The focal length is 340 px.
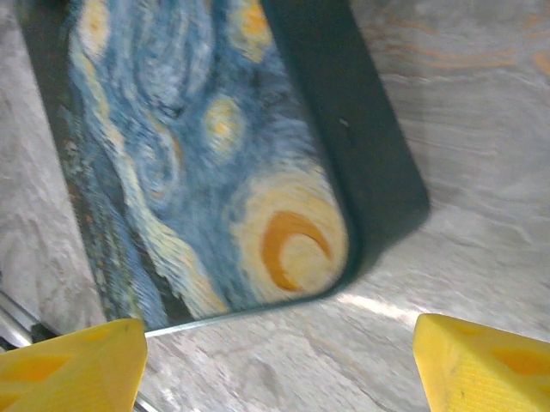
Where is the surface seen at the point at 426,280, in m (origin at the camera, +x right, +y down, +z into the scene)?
(0.061, 0.030, 0.135)

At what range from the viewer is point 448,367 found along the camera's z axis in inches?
3.04

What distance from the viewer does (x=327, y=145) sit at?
74mm

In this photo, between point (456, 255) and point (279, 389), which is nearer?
point (456, 255)

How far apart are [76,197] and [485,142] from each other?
16.6 centimetres

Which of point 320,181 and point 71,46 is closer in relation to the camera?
point 320,181

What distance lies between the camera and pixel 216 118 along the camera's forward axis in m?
0.092

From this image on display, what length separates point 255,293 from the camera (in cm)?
9.2

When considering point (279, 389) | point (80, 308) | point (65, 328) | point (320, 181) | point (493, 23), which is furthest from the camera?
point (65, 328)

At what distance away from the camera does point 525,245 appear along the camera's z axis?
0.113 m

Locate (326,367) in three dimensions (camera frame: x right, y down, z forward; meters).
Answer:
(0.025, 0.082, 0.169)

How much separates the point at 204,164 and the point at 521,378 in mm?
87

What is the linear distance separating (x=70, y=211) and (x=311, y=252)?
0.326 m

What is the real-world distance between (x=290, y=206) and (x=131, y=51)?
0.078m

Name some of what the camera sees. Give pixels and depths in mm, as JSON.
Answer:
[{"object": "painted lid", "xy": [198, 147], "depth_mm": 98}]

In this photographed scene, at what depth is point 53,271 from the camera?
0.374 metres

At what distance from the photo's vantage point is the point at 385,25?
0.132 metres

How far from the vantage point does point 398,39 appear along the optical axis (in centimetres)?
13.0
